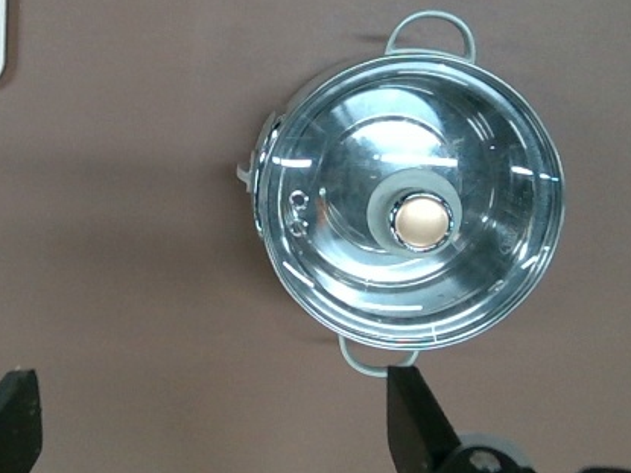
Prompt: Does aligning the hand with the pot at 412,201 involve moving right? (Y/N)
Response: Y

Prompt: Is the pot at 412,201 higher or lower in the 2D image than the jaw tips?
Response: higher

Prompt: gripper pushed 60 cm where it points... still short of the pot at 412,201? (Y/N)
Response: N

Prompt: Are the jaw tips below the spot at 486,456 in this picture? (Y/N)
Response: N

